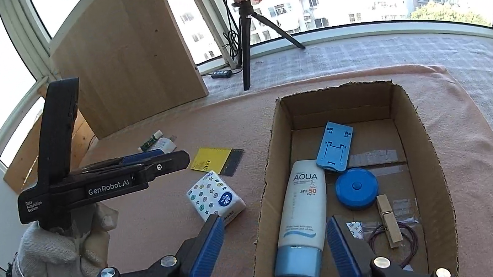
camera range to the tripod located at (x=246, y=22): 39.3 cm
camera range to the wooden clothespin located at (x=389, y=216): 19.6 cm
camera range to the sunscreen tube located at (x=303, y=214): 21.4 cm
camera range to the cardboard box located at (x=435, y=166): 16.9 cm
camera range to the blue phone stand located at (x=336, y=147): 26.7 cm
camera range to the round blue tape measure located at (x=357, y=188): 23.1 cm
